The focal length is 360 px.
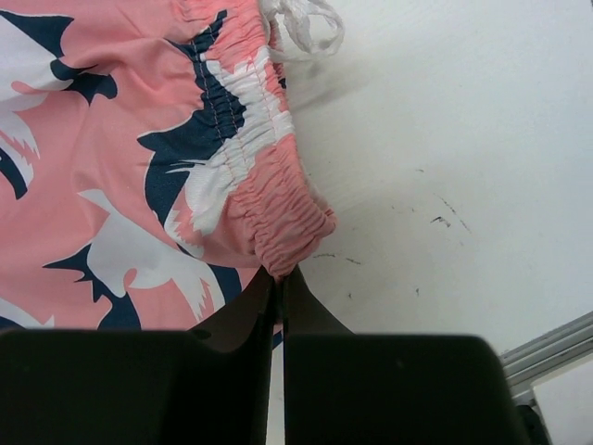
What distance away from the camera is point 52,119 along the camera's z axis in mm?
190

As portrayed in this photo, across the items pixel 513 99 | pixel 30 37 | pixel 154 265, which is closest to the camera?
pixel 30 37

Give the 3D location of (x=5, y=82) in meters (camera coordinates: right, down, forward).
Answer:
(-0.145, -0.072, 0.177)

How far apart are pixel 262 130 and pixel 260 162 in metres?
0.01

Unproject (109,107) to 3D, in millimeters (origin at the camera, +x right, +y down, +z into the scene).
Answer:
(-89, -58, 170)

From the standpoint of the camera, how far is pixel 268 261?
126mm

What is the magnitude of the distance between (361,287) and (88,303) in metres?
0.18

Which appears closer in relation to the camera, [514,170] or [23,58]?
[23,58]

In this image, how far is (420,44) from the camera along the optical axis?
0.781ft

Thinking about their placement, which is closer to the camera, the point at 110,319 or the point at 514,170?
the point at 110,319

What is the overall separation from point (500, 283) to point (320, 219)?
0.729 feet

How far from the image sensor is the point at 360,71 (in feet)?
0.78

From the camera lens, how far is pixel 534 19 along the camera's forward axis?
24.4 centimetres

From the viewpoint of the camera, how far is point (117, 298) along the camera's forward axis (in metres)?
0.22

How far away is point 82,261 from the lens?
0.693 ft

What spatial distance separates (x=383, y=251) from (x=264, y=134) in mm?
166

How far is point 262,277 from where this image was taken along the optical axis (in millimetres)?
122

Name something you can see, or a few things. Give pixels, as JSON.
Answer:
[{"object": "white drawstring", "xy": [306, 28]}]
